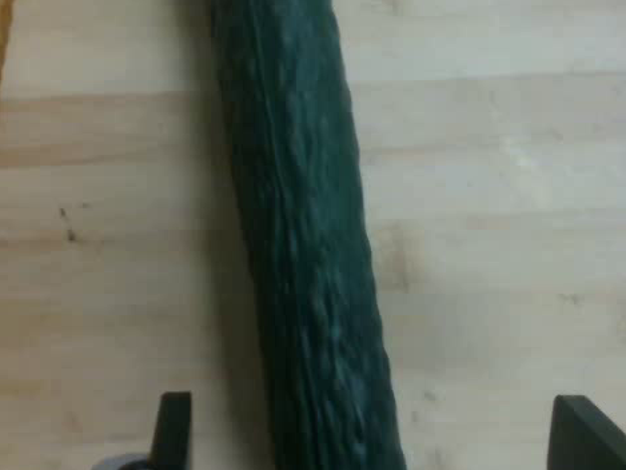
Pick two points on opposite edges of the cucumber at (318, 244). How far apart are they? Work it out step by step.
True span: about 3.4 cm
Endpoints: (249, 254), (368, 237)
Span in pixels = sqrt((368 - 249)^2 + (254 - 237)^2) = 120 px
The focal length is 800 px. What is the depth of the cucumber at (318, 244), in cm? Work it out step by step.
Distance = focal length * true span / span in pixels = 800 * 3.4 / 120 = 22.7 cm
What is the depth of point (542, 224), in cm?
26.6
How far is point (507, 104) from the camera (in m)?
0.276
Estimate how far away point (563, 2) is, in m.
0.288
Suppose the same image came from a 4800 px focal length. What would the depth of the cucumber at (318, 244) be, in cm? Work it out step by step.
Distance = focal length * true span / span in pixels = 4800 * 3.4 / 120 = 136.0 cm
